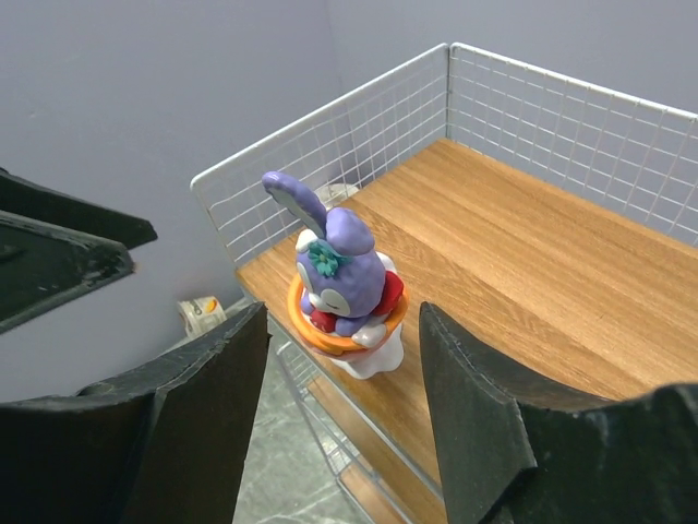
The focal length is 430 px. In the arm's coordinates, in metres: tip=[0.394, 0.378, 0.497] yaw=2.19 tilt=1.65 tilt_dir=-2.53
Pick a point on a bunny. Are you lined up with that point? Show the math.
Bunny: at (352, 292)
Going straight down, the gripper lands at: (351, 348)
Offset right in the image: about 0.004 m
Offset up in the image: about 0.007 m
Image right, in the arm's axes = (cos(yaw), sin(yaw)) = (cos(2.19), sin(2.19)) = (-0.580, 0.814)
Image up, in the arm's axes = (-sin(yaw), cos(yaw)) = (-0.814, -0.580)
Move = offset right * image right + offset up * image up = 0.004 * (-0.580, 0.814) + 0.007 * (-0.814, -0.580) = (-0.008, -0.001) m
Goal = tip + move = (0.394, 0.378) + (-0.008, -0.001) = (0.386, 0.377) m
Distance to move = sqrt((-0.008)^2 + (-0.001)^2) = 0.008 m
Lined up (within 0.02 m)? 0.008 < 0.02, so yes
